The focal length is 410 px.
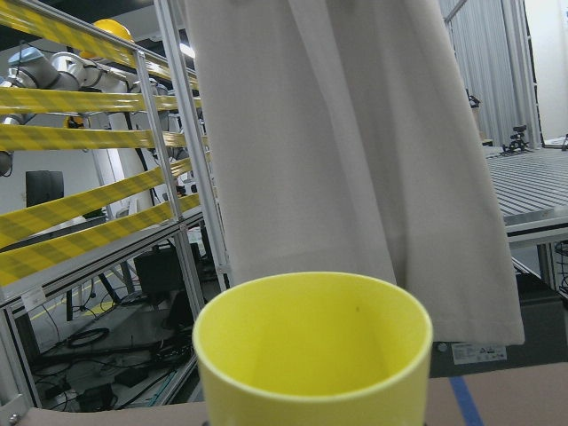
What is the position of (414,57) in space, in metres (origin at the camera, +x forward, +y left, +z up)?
(0.793, -0.252, 0.303)

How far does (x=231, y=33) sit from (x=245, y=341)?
874 millimetres

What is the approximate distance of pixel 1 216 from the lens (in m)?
1.17

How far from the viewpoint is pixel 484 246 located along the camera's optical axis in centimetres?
80.0

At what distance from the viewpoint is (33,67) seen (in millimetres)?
1567

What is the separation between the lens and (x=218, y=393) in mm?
112

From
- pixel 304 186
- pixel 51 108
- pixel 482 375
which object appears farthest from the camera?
pixel 51 108

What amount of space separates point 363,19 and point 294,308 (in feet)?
2.66

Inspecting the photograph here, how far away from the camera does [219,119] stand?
36.46 inches

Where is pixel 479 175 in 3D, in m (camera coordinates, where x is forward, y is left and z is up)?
(0.769, -0.365, 0.074)

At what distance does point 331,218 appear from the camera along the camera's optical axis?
896 millimetres

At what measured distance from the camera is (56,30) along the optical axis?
151.0cm

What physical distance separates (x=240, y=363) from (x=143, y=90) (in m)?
2.21

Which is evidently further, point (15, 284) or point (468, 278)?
point (15, 284)

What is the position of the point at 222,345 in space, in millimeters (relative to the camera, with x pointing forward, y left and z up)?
(139, 21, -44)

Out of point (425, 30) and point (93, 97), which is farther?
point (93, 97)

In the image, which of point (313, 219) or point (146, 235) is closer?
point (313, 219)

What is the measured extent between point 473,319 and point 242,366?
0.82 meters

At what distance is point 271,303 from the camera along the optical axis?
16.0 centimetres

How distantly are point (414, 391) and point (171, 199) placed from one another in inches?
86.45

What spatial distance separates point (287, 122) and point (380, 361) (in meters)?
0.80

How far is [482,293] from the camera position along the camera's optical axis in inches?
32.39

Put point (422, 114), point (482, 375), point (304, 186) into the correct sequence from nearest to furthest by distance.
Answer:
point (482, 375)
point (422, 114)
point (304, 186)
